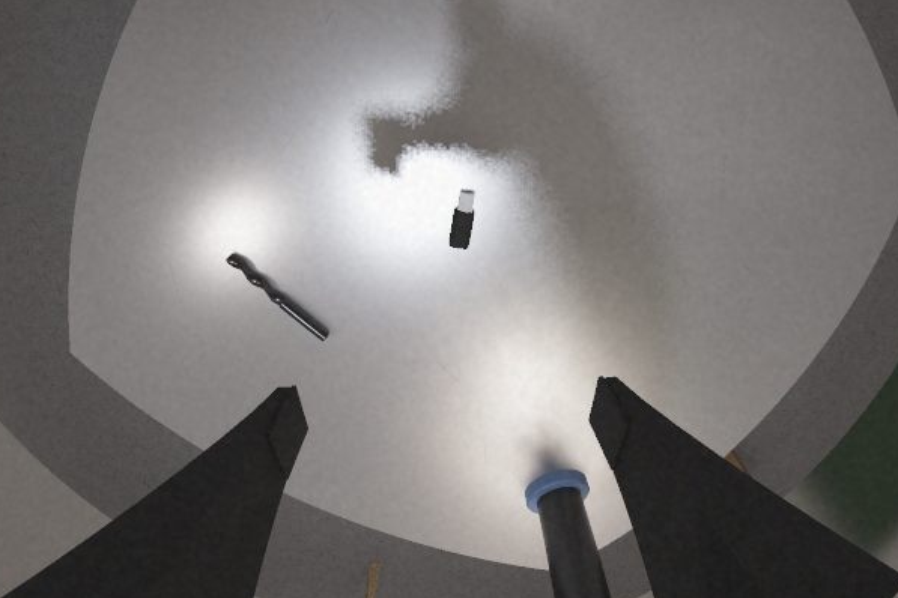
How far does the drill bit sit from the gripper fingertips? I need it in cm.
approximately 27.1 centimetres
By how much, and which way, is the plug off to the side of the gripper? I need it in cm.
right: 1.6 centimetres
side-to-side offset of the surface at (576, 29) from fingertips
I need it in cm.
right: 10.6 centimetres
